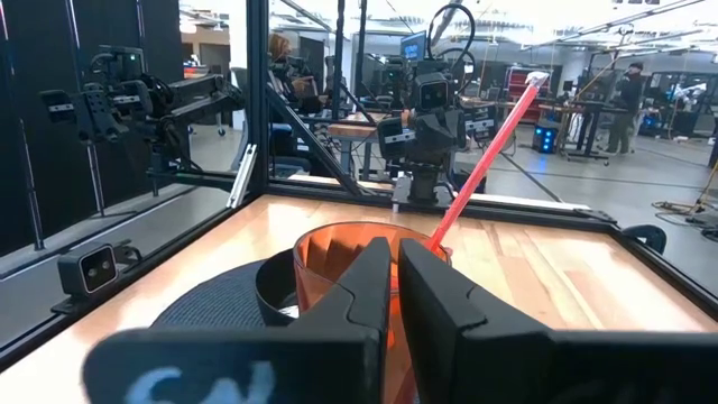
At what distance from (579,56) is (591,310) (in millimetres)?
4137

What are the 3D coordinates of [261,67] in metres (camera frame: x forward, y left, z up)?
(0.692, 0.185, 0.249)

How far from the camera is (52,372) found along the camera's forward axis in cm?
30.6

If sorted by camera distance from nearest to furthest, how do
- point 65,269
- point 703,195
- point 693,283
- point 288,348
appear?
point 288,348 < point 65,269 < point 693,283 < point 703,195

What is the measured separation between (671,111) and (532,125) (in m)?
1.328

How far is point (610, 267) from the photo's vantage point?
52.1 cm

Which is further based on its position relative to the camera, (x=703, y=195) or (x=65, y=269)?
(x=703, y=195)

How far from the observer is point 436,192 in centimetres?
69.3

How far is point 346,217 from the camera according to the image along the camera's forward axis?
65.5 cm

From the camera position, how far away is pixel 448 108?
0.545 meters

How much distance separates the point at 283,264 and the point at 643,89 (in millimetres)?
4565

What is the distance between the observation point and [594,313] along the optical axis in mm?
414

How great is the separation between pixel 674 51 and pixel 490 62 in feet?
5.589

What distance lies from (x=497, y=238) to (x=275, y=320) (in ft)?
1.378

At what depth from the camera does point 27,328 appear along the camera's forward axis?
346mm

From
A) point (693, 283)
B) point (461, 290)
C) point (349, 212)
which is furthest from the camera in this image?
point (349, 212)

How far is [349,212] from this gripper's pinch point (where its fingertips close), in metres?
0.564

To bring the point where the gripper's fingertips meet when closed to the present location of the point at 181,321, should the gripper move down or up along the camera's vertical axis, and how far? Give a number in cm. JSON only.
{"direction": "down", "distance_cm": 10.3}

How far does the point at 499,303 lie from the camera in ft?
0.216

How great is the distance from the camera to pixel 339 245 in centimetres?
19.5

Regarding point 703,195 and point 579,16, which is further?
point 579,16

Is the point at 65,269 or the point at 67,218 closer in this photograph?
the point at 65,269

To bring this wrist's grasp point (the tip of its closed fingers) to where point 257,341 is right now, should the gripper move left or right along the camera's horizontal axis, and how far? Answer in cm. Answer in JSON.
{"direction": "left", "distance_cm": 2.0}

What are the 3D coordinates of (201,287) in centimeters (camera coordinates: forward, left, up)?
(41.1, 17.9, -10.2)

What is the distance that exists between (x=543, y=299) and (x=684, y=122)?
4.535 metres

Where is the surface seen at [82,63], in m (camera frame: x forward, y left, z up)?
(1.811, 1.396, 0.681)

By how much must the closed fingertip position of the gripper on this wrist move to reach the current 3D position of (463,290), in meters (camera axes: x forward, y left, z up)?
(-0.038, -0.010, 0.000)
